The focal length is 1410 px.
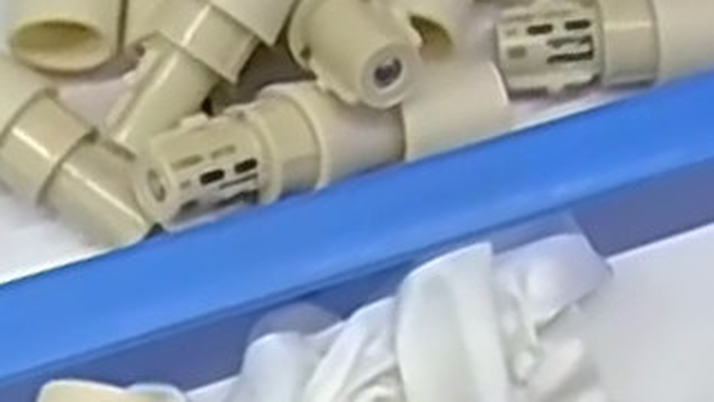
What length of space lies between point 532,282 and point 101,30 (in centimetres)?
9.8

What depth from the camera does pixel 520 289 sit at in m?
0.258

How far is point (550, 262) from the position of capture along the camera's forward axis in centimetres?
26.2

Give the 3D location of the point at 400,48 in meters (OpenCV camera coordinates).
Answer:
(0.008, -0.028, 0.261)

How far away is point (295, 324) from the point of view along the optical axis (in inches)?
10.61

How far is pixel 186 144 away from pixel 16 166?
0.036 metres

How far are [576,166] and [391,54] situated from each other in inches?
1.56

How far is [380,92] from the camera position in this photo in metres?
0.264

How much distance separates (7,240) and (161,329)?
0.173 feet

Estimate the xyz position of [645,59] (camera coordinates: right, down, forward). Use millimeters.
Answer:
(59, -29, 290)

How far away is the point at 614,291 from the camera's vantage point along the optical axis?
0.288 m

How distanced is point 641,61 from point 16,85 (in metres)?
0.126

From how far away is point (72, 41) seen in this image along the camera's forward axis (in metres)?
0.281

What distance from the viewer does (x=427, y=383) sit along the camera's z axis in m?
0.254

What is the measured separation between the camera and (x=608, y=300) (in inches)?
11.37

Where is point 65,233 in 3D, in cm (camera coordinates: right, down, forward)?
(-5.8, 0.6, 27.8)

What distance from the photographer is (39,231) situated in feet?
0.915

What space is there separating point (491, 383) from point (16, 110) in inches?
4.07
